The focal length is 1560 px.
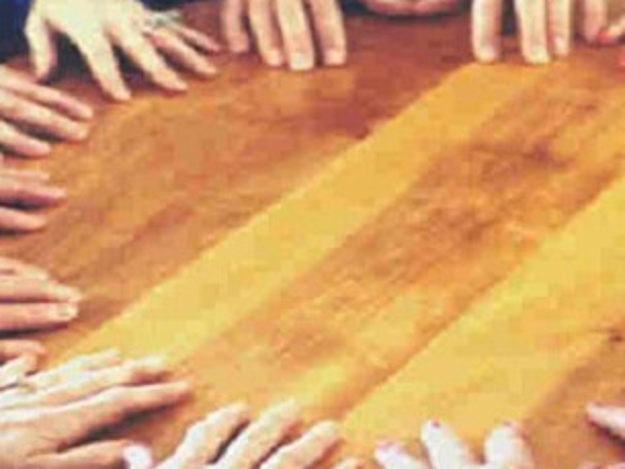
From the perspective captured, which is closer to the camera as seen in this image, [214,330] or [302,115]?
[214,330]

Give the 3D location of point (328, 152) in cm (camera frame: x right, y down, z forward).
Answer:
(1, -7, 129)

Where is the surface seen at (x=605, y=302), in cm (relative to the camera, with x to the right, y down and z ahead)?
(20, 5, 107)

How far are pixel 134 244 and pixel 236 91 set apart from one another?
0.27 m

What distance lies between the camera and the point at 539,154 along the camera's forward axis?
1.26 m

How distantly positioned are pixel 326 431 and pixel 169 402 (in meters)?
0.11

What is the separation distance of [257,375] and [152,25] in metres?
0.54

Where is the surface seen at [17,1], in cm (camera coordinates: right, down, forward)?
(-34, -27, 184)

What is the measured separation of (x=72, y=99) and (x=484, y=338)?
51 centimetres

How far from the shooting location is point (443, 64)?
1.42 m

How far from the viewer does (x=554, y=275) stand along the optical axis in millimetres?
1104

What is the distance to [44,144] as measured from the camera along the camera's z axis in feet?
4.36

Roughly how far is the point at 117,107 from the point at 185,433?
48cm

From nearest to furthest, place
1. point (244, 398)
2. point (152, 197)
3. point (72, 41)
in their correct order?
1. point (244, 398)
2. point (152, 197)
3. point (72, 41)

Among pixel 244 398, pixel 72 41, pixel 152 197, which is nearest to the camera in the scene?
pixel 244 398

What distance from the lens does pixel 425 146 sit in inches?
50.8

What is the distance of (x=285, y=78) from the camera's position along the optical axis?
143 centimetres

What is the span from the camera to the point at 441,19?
1.51m

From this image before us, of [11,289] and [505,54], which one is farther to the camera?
[505,54]

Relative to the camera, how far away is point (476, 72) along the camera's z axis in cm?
140

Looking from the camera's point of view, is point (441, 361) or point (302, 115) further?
point (302, 115)

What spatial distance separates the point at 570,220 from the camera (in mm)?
1171

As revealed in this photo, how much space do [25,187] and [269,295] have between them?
25cm
